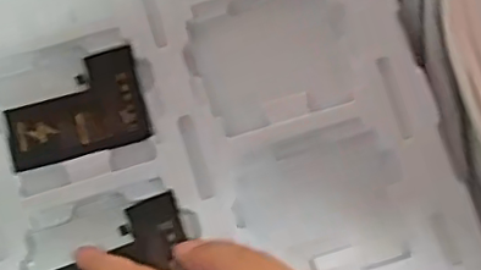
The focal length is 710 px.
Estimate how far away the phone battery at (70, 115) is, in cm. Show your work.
Opposite edges: (6, 127), (141, 91)
True size ≈ 8.2 cm
Size in the image = √((141 - 6)² + (127 - 91)²) = 140 px
Depth = focal length · true size / size in the image = 710 · 8.2 / 140 = 41.6 cm
